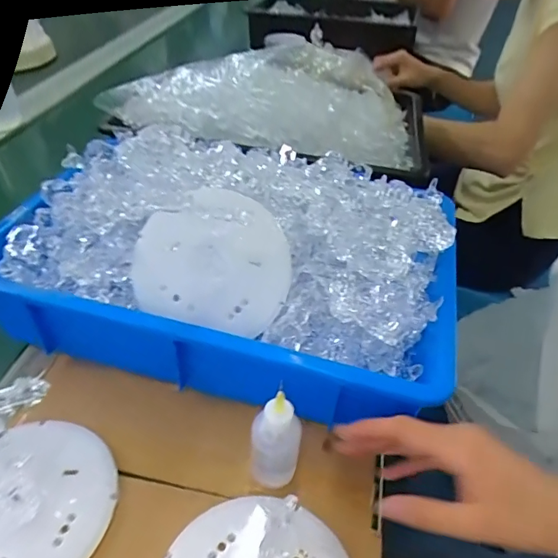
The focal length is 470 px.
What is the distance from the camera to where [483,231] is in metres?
0.880

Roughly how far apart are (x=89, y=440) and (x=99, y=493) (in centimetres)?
4.6

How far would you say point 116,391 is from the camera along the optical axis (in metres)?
0.403

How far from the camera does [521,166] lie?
2.699ft

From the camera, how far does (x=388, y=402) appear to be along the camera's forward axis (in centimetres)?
32.9

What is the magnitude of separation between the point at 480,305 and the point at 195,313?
73.4 centimetres

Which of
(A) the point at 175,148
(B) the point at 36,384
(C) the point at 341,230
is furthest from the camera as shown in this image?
(A) the point at 175,148

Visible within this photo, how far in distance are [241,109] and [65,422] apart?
1.267 ft

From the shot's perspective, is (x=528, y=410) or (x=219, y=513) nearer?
(x=219, y=513)

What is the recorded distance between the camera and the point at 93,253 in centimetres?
41.6

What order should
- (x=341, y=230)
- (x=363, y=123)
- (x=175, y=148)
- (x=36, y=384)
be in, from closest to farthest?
(x=36, y=384)
(x=341, y=230)
(x=175, y=148)
(x=363, y=123)

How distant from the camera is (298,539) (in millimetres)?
316

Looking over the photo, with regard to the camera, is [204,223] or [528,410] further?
[528,410]

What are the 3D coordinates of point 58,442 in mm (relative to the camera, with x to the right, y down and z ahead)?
(-173, 128, 367)

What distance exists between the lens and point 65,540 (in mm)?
317

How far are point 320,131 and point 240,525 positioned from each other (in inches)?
17.06

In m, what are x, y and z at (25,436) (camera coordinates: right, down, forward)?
(-0.199, 0.123, 0.367)

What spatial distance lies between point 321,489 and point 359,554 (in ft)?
0.167

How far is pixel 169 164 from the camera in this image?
438 mm

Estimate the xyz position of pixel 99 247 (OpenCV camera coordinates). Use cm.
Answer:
(-16.0, -2.8, 41.7)

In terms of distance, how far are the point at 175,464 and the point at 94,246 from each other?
0.201 meters

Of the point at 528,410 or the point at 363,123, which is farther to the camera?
the point at 528,410

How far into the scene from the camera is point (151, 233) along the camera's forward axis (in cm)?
39.4
